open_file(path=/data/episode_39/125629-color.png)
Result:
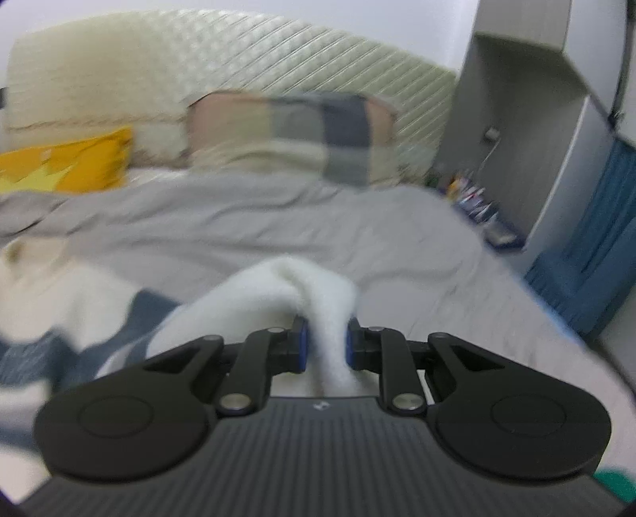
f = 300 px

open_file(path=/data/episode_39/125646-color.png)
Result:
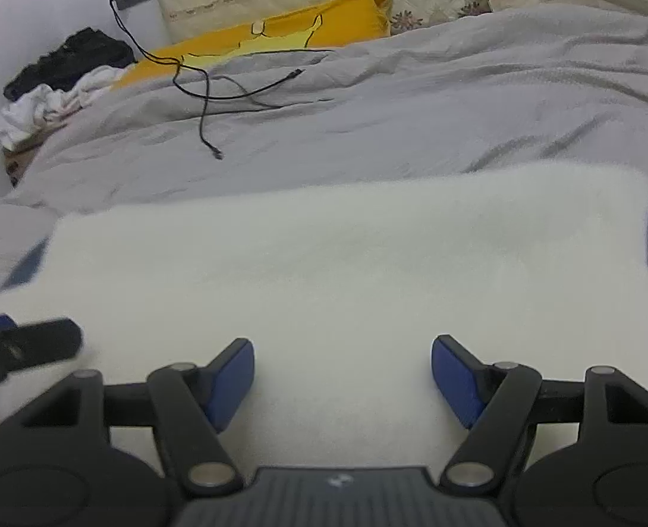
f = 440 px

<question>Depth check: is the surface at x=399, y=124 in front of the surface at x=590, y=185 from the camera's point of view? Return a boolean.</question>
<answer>False</answer>
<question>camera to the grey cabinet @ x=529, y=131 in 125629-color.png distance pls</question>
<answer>Approximately 111.6 centimetres.</answer>
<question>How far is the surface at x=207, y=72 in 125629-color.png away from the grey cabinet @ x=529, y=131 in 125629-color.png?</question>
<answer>Approximately 142.9 centimetres.</answer>
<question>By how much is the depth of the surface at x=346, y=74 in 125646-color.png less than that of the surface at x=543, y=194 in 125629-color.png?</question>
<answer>45.9 centimetres.</answer>
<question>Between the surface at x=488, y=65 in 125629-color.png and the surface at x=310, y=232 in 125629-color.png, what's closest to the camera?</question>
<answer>The surface at x=310, y=232 in 125629-color.png.</answer>
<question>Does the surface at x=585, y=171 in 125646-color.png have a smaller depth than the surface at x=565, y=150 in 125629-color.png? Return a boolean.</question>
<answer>True</answer>
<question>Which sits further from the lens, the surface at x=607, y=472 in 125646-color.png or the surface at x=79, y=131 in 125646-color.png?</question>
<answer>The surface at x=79, y=131 in 125646-color.png.</answer>
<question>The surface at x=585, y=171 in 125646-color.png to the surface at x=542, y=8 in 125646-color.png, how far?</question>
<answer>Approximately 58.5 centimetres.</answer>
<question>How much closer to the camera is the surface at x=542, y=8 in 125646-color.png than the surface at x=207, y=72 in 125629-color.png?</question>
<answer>14.7 centimetres.</answer>
